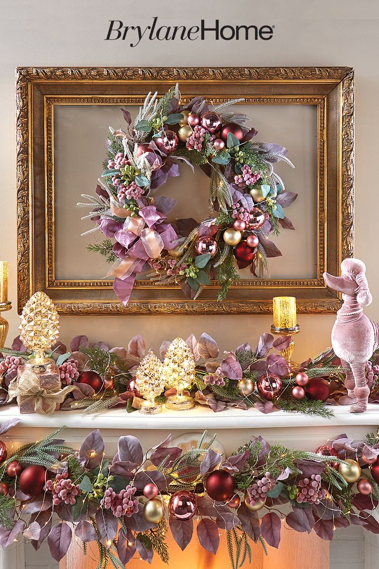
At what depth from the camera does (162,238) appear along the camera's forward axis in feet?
3.75

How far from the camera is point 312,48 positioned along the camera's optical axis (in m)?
1.26

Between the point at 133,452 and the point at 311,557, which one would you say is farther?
the point at 311,557

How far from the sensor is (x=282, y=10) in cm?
126

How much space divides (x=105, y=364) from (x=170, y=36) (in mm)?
989

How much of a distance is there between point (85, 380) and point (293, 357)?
642 mm

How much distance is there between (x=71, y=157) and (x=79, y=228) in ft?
0.70

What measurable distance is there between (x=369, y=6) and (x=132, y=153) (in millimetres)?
854

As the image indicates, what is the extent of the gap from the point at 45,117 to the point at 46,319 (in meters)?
0.63

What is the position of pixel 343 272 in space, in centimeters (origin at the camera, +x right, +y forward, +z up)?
(38, 103, 3)

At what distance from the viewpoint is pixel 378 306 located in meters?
1.33

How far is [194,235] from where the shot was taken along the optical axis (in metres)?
1.16

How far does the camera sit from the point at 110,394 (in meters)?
1.12

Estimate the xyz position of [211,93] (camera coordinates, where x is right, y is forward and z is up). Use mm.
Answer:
(67, 1243, 569)

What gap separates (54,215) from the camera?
50.0 inches

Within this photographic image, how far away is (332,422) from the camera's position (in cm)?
102

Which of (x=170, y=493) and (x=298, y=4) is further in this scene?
(x=298, y=4)

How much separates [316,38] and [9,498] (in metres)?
1.49

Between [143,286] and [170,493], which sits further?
[143,286]

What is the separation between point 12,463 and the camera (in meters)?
0.96

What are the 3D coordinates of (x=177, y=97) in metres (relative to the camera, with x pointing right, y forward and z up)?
(-0.03, 1.15, 0.51)
